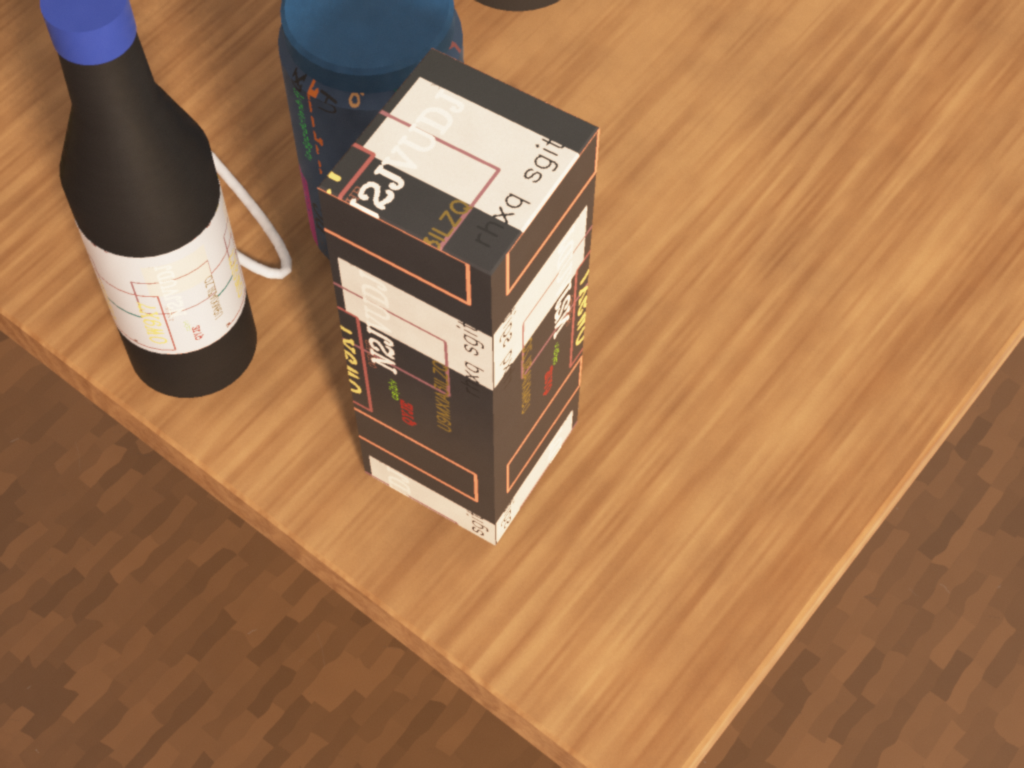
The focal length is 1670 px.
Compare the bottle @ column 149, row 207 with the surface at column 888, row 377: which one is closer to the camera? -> bottle @ column 149, row 207
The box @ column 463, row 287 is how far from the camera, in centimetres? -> 55.8
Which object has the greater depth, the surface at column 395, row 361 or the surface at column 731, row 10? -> surface at column 731, row 10
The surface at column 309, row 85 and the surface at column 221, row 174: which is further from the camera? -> surface at column 221, row 174
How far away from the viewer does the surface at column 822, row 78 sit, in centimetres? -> 85.8
